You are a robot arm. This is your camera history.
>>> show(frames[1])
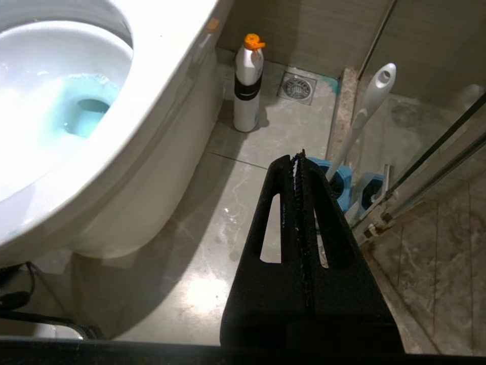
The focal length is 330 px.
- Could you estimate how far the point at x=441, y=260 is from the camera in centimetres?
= 70.1
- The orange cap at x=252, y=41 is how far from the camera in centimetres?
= 62.9
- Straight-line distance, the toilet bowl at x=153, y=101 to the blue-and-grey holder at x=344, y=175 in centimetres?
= 37.3
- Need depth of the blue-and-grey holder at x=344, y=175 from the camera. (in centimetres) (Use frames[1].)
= 60.2
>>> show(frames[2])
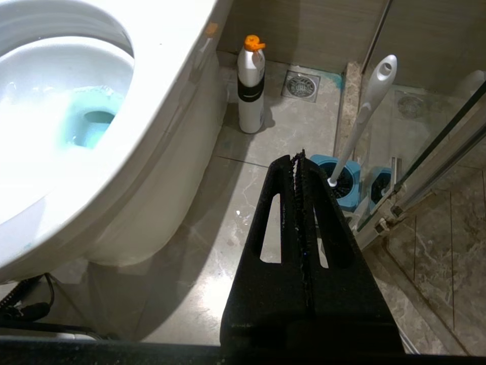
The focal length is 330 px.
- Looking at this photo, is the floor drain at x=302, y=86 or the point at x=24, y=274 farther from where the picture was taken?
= floor drain at x=302, y=86
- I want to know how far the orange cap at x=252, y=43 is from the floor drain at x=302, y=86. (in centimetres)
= 32.9
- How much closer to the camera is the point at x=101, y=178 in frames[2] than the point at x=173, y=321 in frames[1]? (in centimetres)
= 29.5
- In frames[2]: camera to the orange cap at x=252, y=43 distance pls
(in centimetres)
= 62.8
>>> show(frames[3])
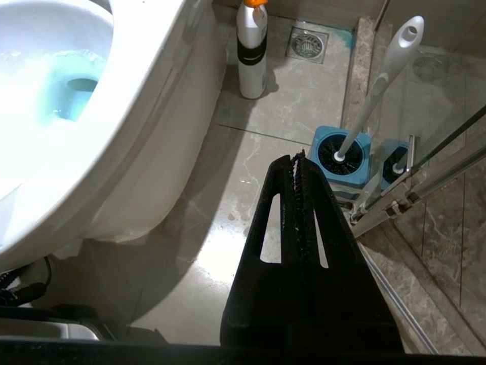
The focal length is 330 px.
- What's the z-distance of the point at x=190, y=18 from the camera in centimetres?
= 39.9
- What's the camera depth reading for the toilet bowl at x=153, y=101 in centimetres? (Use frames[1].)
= 38.5
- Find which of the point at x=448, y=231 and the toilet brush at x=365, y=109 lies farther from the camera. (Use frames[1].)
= point at x=448, y=231
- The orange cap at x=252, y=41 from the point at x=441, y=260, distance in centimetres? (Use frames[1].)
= 62.0
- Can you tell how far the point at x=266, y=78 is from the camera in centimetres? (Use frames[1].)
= 93.4
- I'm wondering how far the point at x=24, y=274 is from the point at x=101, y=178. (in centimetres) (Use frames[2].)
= 13.2
